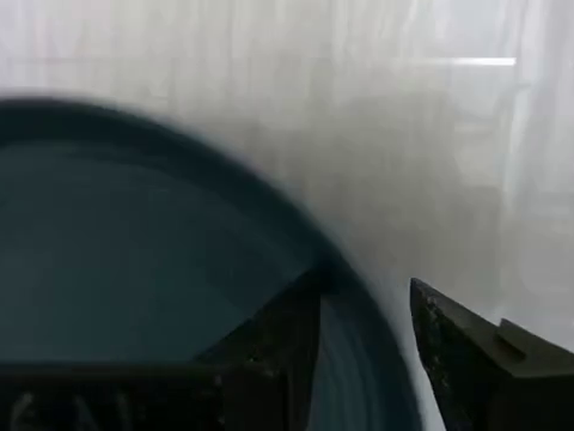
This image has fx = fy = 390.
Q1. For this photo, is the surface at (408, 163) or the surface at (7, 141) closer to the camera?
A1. surface at (408, 163)

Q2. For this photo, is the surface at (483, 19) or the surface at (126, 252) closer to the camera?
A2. surface at (483, 19)

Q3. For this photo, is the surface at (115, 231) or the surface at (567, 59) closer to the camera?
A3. surface at (567, 59)

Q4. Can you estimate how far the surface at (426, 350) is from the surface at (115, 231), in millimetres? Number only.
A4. 106

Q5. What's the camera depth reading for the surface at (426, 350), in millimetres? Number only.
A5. 89

